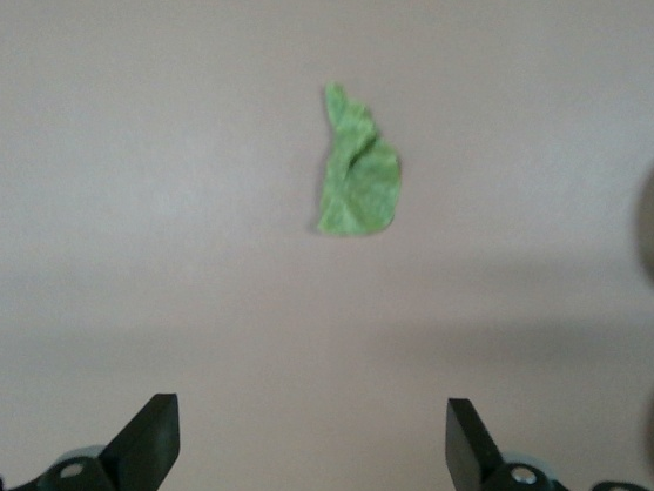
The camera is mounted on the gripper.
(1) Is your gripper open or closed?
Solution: My gripper is open, with its two fingers apart.
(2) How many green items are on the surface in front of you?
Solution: Just one.
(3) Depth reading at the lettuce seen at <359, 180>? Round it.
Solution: Approximately 0.45 m
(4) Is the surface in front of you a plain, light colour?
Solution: Yes, it is a plain, pale surface.
